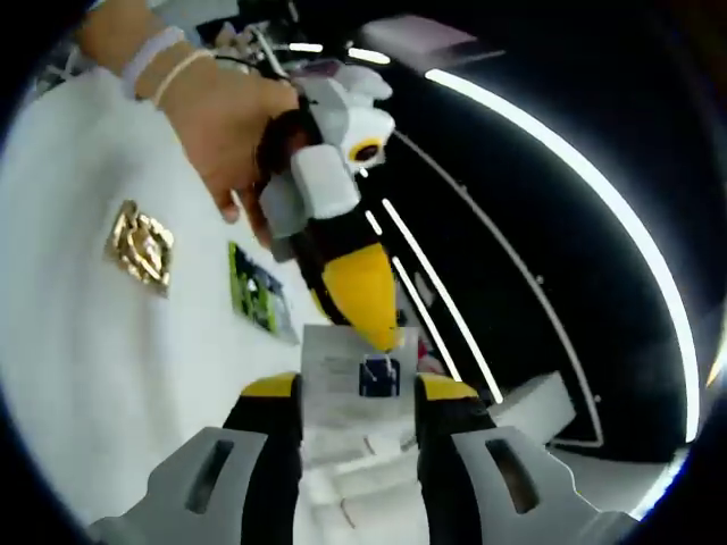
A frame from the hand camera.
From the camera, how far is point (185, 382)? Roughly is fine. 5 in
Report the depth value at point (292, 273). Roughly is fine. 22 in
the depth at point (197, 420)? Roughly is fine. 4 in
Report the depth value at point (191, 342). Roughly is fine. 6 in
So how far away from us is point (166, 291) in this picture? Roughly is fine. 5 in
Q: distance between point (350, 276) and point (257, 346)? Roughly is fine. 8 in
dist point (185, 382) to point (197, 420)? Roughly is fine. 1 in
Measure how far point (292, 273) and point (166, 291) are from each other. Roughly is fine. 16 in
